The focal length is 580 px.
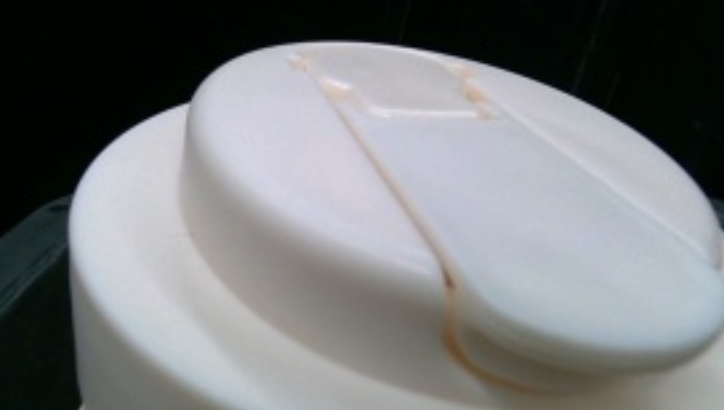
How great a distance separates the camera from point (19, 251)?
7.0 cm

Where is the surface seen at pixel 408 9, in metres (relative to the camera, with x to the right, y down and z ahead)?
(0.120, -0.508, 1.479)

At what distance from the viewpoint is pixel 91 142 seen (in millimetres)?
1120

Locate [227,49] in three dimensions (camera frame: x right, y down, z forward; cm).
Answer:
(-29.2, -33.8, 122.4)

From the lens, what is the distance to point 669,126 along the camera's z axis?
1503mm

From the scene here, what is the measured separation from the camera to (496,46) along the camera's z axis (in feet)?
5.06

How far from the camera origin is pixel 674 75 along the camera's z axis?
1483 mm

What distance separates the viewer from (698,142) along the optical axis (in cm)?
142.3

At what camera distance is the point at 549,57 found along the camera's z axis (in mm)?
1474

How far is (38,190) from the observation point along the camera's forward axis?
3.588 ft

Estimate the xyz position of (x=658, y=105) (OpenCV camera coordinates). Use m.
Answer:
(0.774, -0.263, 1.535)

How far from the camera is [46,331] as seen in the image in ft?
0.23
